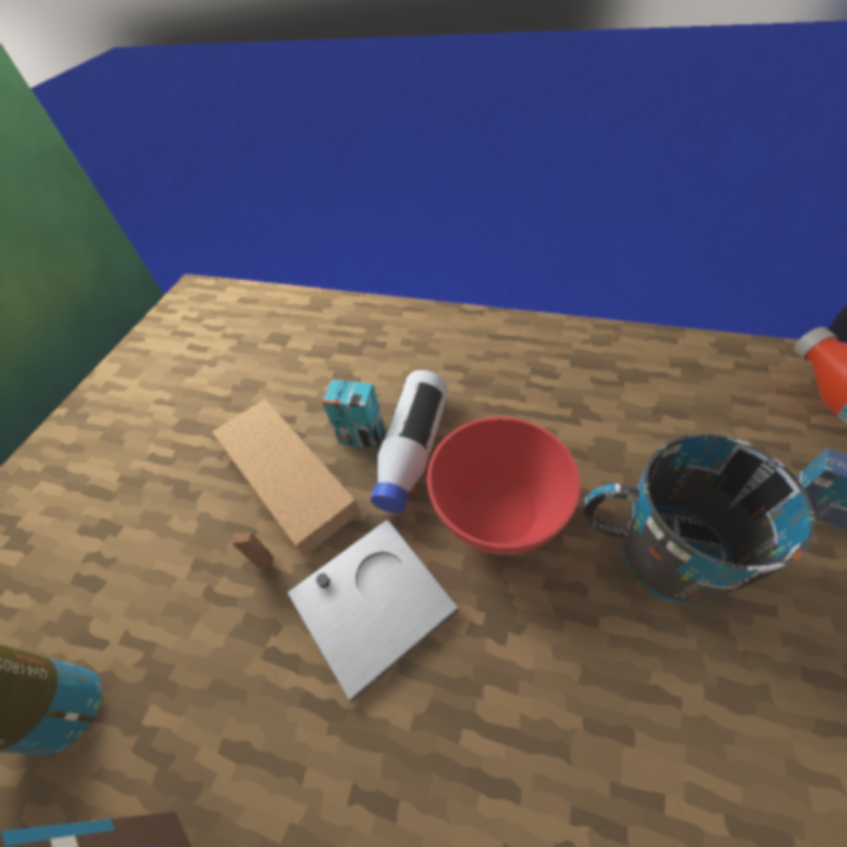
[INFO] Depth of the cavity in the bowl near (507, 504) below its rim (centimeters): 5.5 centimetres
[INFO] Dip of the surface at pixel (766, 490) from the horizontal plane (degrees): 87 deg
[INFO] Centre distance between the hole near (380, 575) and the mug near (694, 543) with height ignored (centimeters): 23.1 centimetres
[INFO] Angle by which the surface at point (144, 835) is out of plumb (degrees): 0 deg
